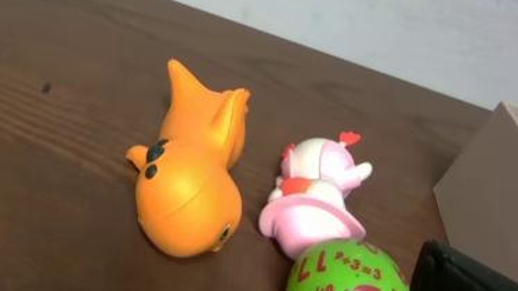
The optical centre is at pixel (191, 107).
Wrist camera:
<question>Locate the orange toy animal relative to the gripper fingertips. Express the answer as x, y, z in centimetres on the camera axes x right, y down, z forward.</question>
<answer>-0.2, 1.3, 15.8</answer>
